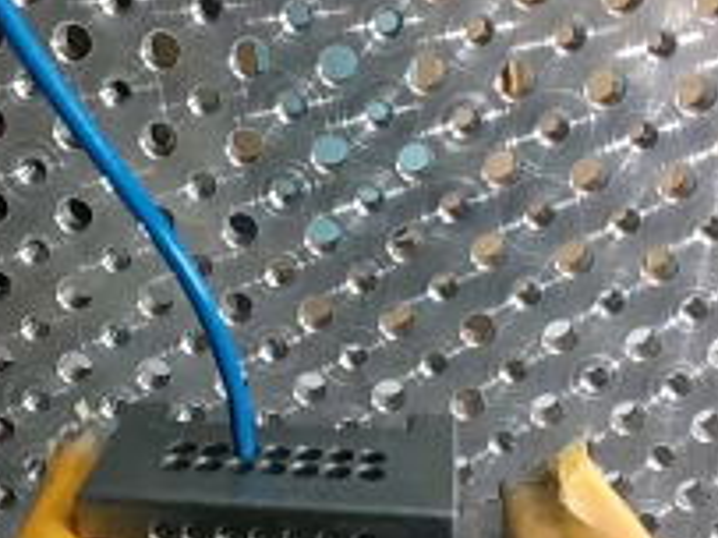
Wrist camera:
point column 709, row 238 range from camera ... 257 millimeters
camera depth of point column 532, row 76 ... 246 millimeters
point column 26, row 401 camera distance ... 272 millimeters
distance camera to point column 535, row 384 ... 269 millimeters
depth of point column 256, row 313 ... 263 millimeters
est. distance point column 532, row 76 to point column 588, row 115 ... 16 millimeters
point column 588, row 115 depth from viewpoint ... 248 millimeters
